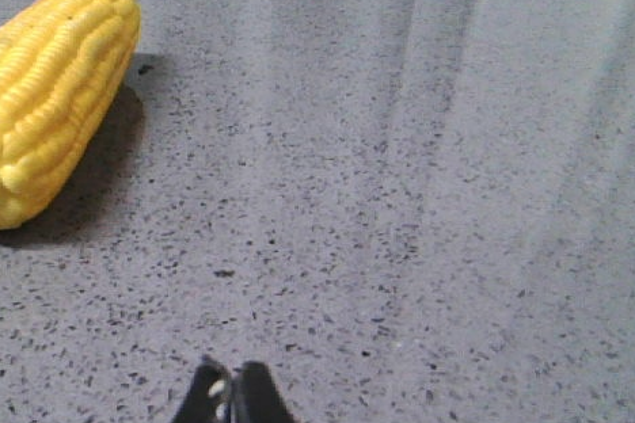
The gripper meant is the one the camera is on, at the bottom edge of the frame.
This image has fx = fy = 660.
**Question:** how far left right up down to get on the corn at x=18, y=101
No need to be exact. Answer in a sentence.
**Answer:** I'd say 6 centimeters left and 4 centimeters up.

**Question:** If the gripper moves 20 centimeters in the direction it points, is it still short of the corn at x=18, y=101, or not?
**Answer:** Nope.

